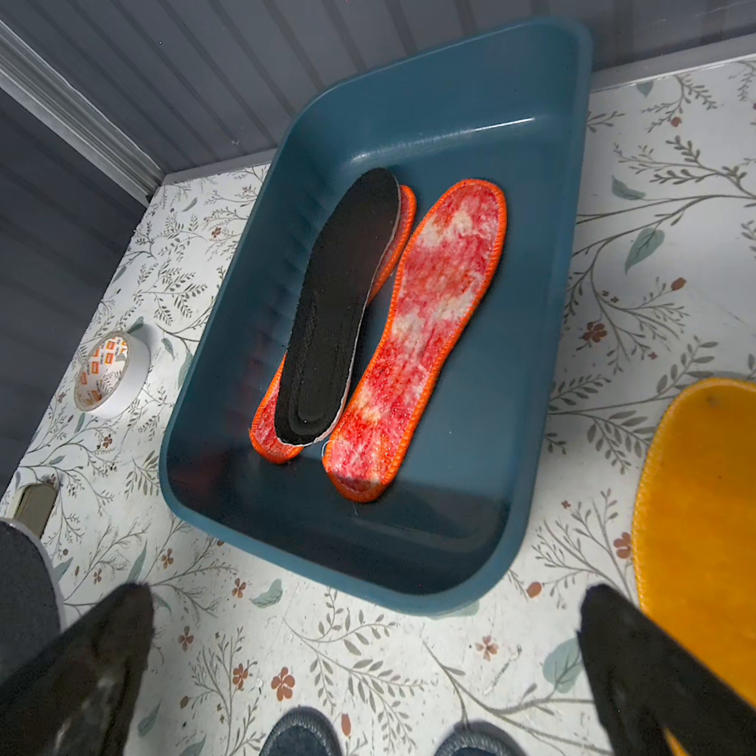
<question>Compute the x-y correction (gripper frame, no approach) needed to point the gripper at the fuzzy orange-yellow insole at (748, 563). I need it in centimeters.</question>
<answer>right 16.6 centimeters and down 7.4 centimeters</answer>
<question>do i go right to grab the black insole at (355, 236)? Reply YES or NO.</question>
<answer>NO</answer>
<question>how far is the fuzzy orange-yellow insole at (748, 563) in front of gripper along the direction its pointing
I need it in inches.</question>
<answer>2.9 inches</answer>
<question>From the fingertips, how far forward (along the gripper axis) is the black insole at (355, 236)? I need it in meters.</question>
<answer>0.308 meters</answer>
